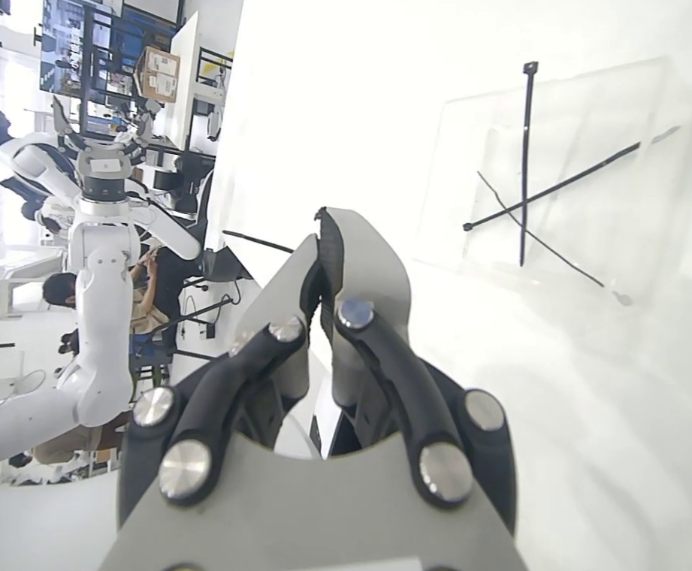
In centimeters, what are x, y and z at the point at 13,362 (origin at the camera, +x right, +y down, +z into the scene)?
(-428.6, 98.0, 424.6)

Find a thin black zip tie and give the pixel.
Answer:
(258, 240)

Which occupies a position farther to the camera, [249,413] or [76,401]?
[76,401]

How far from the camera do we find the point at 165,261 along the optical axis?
2285 mm

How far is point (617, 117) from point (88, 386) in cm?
82.8

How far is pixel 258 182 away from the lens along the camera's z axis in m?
0.498

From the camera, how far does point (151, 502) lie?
61 millimetres

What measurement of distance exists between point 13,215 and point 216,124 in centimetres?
410.9

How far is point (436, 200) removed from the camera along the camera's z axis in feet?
0.778

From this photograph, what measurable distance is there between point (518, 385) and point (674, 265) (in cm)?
8.8

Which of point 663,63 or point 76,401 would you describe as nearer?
point 663,63

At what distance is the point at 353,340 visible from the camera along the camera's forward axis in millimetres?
84

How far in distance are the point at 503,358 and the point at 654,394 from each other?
0.063 metres

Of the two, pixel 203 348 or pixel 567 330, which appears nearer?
pixel 567 330

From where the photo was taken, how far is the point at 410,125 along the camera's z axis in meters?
0.254

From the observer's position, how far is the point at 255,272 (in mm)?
497

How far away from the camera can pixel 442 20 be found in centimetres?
22.5

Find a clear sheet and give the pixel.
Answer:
(620, 106)

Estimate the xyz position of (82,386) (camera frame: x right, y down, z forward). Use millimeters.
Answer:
(-502, 189, 642)
